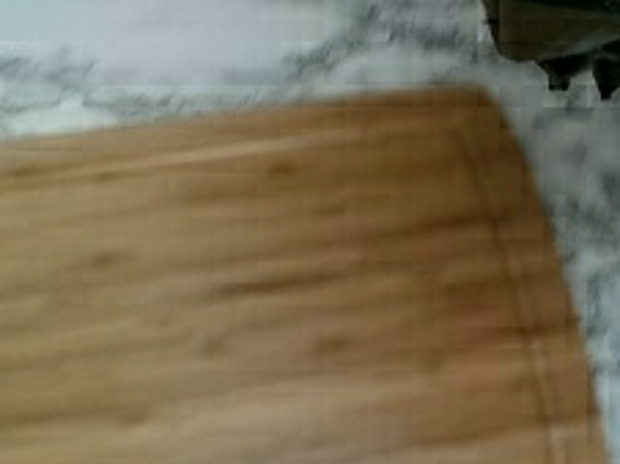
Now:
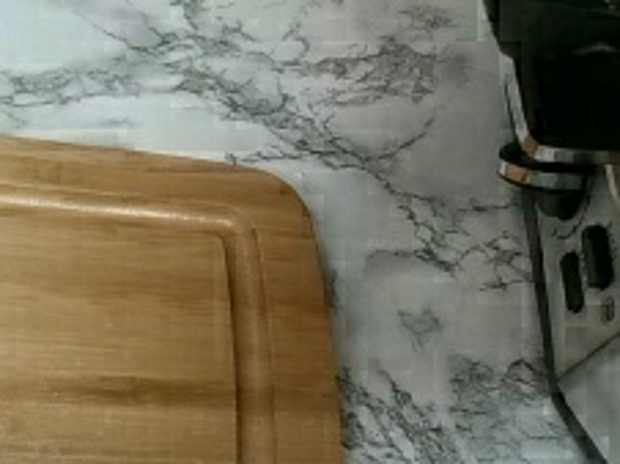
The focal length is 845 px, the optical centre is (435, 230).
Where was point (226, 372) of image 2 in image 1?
[478, 208]
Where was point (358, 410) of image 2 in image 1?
[551, 219]
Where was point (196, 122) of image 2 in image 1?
[408, 60]
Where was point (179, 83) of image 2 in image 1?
[391, 35]
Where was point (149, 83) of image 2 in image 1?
[374, 40]
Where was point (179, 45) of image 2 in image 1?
[383, 8]
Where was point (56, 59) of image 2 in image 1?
[315, 40]
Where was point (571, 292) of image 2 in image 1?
out of view
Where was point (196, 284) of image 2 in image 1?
[446, 161]
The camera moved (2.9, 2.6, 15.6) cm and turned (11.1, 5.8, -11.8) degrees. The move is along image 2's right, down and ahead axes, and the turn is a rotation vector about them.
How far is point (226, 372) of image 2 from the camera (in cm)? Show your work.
Match in image 1: (478, 208)
Lens distortion: small
With the camera's turn undone = (478, 208) rotated by (-11.1, -5.8, 11.8) degrees = (379, 373)
Shift in x = 379 − 226 = 153 px
Pixels from centre = 379 − 435 = -56 px
Depth = (focal length × move right − pixels from centre × move ahead) / shift = (845 × 2.9 − (-56) × 15.6) / 153 = (2450.5 − (-873.6)) / 153 = 3324.1 / 153 = 21.7 cm
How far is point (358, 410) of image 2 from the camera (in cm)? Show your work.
Match in image 1: (551, 219)
Lens distortion: small
With the camera's turn undone = (551, 219) rotated by (-11.1, -5.8, 11.8) degrees = (449, 398)
Shift in x = 449 − 358 = 91 px
Pixels from centre = 449 − 435 = 14 px
Depth = (focal length × move right − pixels from centre × move ahead) / shift = (845 × 2.9 − 14 × 15.6) / 91 = (2450.5 − 218.4) / 91 = 2232.1 / 91 = 24.5 cm
